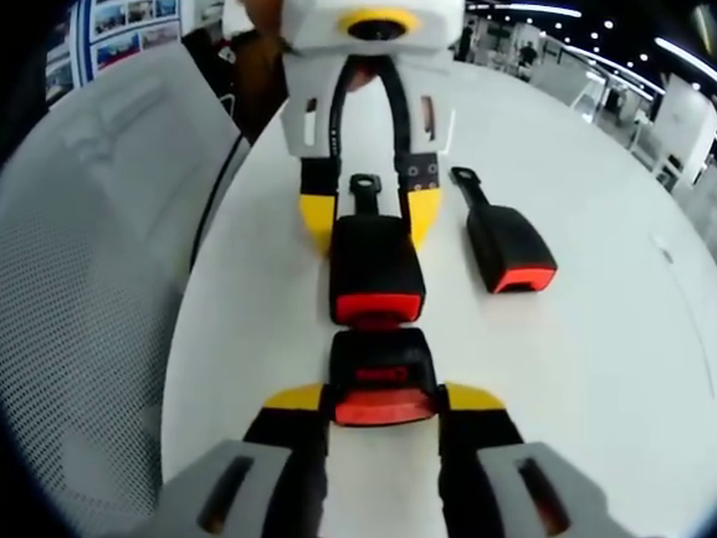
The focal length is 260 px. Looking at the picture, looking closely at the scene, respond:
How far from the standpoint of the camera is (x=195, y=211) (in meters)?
0.22

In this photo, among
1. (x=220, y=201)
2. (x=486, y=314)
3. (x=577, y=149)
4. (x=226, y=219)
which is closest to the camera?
(x=486, y=314)

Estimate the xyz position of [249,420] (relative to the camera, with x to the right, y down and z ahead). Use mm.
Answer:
(-60, 80, 115)

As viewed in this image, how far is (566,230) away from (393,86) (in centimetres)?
22.0

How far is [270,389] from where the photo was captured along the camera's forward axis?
12.6cm

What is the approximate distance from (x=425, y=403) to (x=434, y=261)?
10.3 centimetres

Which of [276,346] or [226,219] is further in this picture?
[226,219]

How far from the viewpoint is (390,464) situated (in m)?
0.10

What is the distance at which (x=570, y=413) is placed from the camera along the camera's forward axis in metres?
0.11

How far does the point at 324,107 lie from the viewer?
122 millimetres

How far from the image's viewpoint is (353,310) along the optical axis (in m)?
0.13

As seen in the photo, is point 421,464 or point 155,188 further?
point 155,188

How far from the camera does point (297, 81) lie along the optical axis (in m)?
0.11

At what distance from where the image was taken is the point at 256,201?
0.730ft

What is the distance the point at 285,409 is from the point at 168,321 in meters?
0.16

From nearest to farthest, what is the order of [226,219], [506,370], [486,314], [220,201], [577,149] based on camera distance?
[506,370], [486,314], [226,219], [220,201], [577,149]

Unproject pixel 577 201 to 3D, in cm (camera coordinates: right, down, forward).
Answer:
(27.7, -8.8, 24.2)

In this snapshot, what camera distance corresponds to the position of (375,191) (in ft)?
0.70

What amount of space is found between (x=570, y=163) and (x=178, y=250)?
566 mm

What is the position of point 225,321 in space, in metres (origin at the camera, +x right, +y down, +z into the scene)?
(-0.085, 0.033, 0.151)

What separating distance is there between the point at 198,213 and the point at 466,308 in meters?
0.25

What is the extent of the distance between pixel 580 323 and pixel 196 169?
37.7cm

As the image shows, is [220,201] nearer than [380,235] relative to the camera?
No
